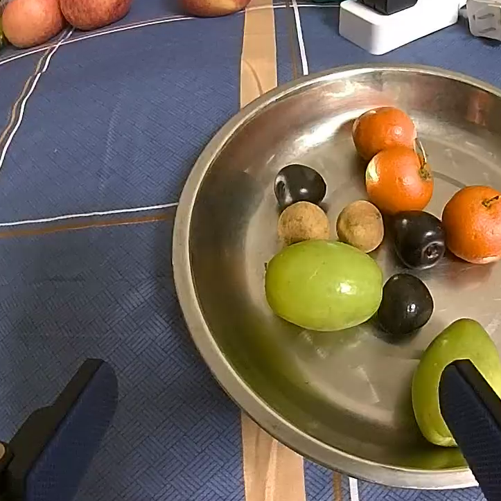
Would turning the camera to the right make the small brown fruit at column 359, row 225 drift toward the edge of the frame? no
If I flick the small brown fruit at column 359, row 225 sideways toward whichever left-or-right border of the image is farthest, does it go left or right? left
